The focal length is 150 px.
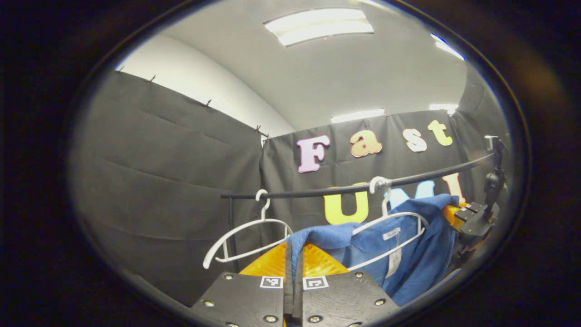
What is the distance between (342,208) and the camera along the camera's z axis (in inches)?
31.96

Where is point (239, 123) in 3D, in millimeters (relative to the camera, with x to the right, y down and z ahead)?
(-488, -449, 1273)

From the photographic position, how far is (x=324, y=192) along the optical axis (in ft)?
1.022

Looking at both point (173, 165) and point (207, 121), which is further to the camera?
point (207, 121)

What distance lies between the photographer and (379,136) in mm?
867

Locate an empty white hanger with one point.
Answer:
[248,239]

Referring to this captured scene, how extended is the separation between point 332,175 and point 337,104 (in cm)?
210.6

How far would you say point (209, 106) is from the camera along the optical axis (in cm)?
104.2

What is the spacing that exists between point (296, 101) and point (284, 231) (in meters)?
2.518

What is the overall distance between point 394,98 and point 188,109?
114.35 inches

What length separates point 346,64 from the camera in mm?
1500

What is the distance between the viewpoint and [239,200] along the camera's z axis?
0.998 m

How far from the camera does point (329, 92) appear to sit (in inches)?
86.36

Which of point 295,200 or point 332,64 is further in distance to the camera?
point 332,64

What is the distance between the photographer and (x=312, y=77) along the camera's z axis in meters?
1.926

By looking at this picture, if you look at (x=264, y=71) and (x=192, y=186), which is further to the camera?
(x=264, y=71)

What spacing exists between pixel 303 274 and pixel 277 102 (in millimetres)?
2961

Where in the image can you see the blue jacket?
[408,259]

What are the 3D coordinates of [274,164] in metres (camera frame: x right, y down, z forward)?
(-0.138, -0.006, 1.229)
